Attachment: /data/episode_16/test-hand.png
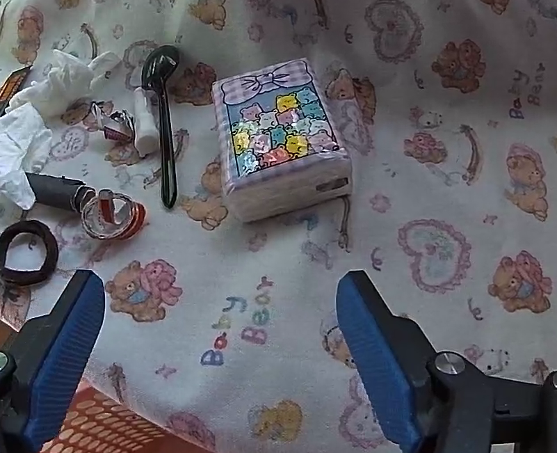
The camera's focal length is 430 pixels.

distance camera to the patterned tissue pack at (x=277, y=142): 0.18 meters.
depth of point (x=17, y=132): 0.22 meters.
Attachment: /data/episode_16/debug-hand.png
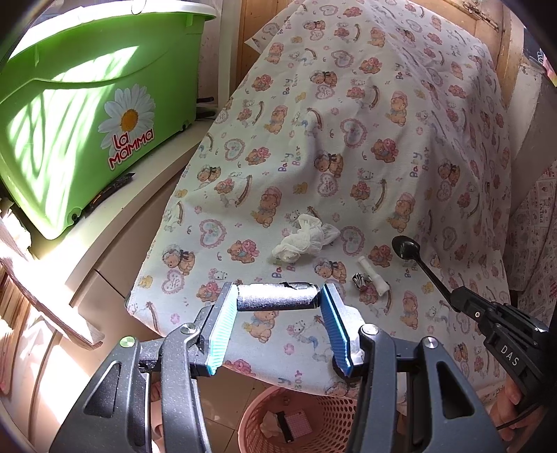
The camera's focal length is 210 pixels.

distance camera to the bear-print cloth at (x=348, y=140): 0.23 meters.
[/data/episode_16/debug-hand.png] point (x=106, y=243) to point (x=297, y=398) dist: 0.56 meters.
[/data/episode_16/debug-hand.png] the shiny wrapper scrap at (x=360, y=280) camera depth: 0.22 meters.
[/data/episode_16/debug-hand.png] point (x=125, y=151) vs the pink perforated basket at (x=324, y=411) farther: The pink perforated basket at (x=324, y=411).
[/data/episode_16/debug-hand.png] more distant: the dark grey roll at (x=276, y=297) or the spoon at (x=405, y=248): The spoon.
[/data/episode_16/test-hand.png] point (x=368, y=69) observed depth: 0.22 meters.
